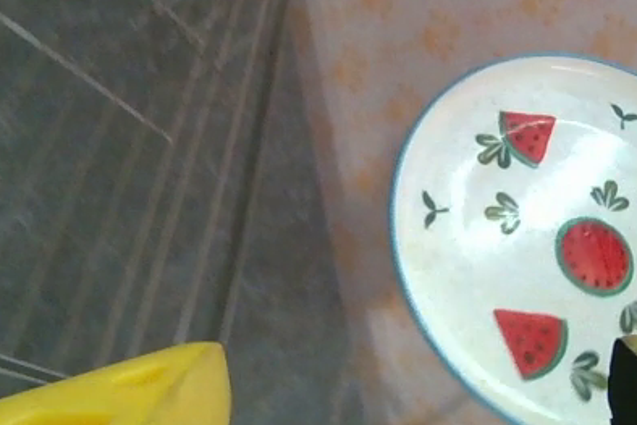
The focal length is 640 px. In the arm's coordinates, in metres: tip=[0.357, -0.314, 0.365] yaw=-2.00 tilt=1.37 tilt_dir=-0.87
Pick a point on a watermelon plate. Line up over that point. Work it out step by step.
Watermelon plate: pixel (584, 231)
Spot straight below the gripper: left of the picture
Offset right in the picture ≈ 0.209 m
Offset up in the picture ≈ 0.124 m
Picture right, in the arm's axes = (cos(yaw), sin(yaw)) = (cos(-2.00), sin(-2.00)) = (-0.416, -0.909)
Picture up, in the arm's axes = (-sin(yaw), cos(yaw)) = (0.909, -0.416)
Move = offset right × picture right + offset up × picture up = 0.209 × (-0.416, -0.909) + 0.124 × (0.909, -0.416) = (0.026, -0.242) m
Goal = tip + move = (0.357, -0.314) + (0.026, -0.242) = (0.383, -0.556) m
Length of the move = √(0.026² + (-0.242)²) = 0.243 m
Lined up already (within 0.02 m)? 0.243 ≥ 0.02, so no
